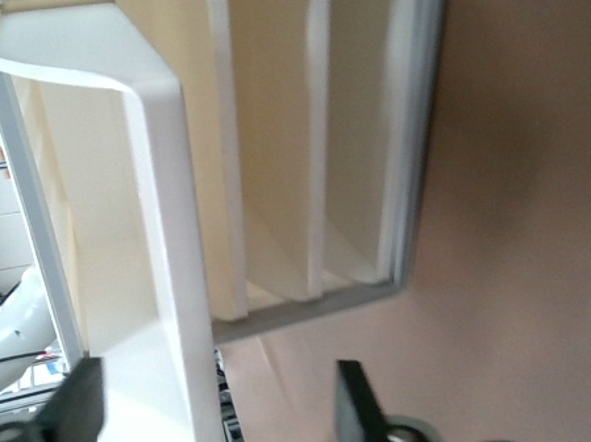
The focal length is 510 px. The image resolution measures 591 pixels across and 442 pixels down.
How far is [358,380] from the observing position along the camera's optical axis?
145mm

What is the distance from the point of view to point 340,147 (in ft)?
1.33

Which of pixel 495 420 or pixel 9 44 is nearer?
pixel 9 44

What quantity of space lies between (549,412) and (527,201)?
0.437ft

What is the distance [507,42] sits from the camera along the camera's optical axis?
30.7cm

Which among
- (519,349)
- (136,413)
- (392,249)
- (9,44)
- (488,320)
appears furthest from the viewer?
(392,249)

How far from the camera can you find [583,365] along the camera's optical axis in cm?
30.3

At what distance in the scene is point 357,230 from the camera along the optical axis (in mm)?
472

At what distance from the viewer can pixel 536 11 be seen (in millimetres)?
285

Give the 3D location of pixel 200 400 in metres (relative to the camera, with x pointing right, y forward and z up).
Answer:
(-0.043, 0.230, -0.081)

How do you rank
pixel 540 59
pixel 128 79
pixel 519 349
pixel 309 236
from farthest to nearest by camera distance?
pixel 309 236, pixel 519 349, pixel 540 59, pixel 128 79

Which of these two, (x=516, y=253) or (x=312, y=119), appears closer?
(x=516, y=253)

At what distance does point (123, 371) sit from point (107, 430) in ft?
0.13

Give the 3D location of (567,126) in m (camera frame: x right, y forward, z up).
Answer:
(0.144, 0.282, 0.050)

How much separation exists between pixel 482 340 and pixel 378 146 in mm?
162

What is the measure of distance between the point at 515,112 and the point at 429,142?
3.46 inches

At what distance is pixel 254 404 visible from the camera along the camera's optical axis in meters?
1.19

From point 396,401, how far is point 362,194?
22.2cm

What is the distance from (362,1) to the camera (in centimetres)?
34.1

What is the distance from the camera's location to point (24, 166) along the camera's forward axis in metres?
0.28

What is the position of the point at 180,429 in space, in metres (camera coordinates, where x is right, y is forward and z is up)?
(-0.061, 0.268, -0.110)

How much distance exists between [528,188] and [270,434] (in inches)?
36.21
